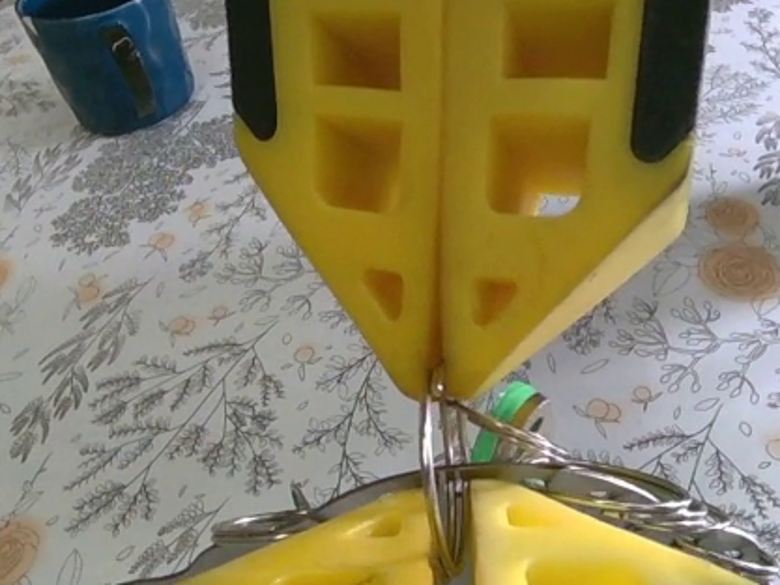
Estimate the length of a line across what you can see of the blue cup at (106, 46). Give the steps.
Physical size ≈ 8.3 cm
Opposite edges: (47, 67), (176, 23)
Size in the image = √((176 - 47)² + (67 - 23)²) = 136 px
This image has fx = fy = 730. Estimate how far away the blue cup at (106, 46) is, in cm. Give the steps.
Depth = focal length × physical size / size in the image = 730 × 8.3 / 136 = 44.6 cm
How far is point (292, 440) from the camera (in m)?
0.302
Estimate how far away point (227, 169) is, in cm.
44.6
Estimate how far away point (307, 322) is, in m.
0.349
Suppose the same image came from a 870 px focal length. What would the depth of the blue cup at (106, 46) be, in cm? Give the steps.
Depth = focal length × physical size / size in the image = 870 × 8.3 / 136 = 53.1 cm
